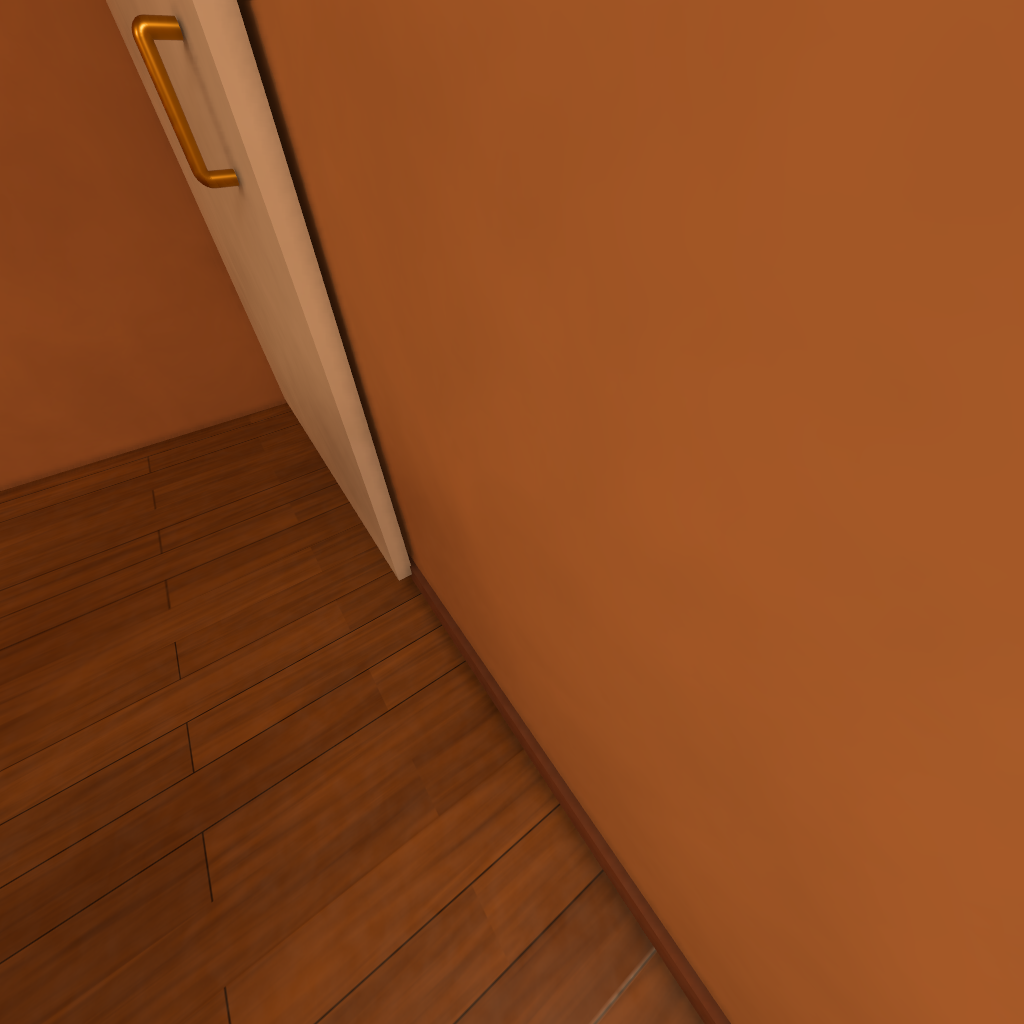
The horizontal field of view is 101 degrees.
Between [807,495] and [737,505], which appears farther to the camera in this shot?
[737,505]

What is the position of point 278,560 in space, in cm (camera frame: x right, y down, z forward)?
(-81.8, 17.0, 147.3)

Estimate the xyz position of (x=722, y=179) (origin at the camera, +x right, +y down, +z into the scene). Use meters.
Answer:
(0.092, -0.145, 0.183)

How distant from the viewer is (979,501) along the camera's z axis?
158 mm

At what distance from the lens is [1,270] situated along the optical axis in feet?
4.711

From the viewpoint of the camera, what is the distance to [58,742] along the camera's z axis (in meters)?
1.069

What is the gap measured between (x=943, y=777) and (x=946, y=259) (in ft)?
0.802

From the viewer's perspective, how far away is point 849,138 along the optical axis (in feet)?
0.480

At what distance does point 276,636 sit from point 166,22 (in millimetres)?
1280

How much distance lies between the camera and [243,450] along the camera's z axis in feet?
6.343

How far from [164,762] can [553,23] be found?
1.477 metres

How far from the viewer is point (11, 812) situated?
96.6 cm

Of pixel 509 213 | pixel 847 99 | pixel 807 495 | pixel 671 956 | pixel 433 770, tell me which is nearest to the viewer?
pixel 847 99

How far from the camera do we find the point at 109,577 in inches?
56.48

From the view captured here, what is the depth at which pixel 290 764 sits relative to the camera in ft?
3.359

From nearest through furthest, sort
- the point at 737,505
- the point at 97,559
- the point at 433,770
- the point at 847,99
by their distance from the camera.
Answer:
the point at 847,99, the point at 737,505, the point at 433,770, the point at 97,559

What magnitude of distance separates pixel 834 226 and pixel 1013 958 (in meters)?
0.383

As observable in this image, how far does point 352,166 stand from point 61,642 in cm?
161.6

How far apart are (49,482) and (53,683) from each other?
1.111 meters

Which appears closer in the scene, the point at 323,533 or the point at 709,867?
the point at 709,867

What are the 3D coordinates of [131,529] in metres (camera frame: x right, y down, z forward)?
(-1.441, 0.066, 1.592)

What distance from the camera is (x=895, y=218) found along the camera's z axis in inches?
5.72

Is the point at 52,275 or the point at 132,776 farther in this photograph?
the point at 52,275
